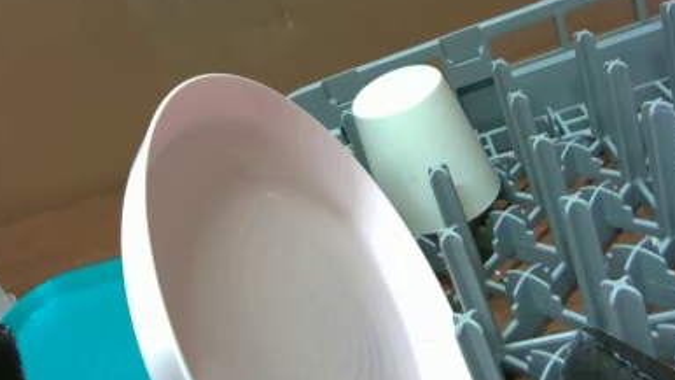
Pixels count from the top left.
In the gripper's forward direction, the gap from the tips to the white cup near (418,133) measures 22.1 cm.
Compared with the jaws, the white cup near (418,133) is off to the right.
The separation between the fingertips and the bowl near (289,307) measures 11.6 cm.
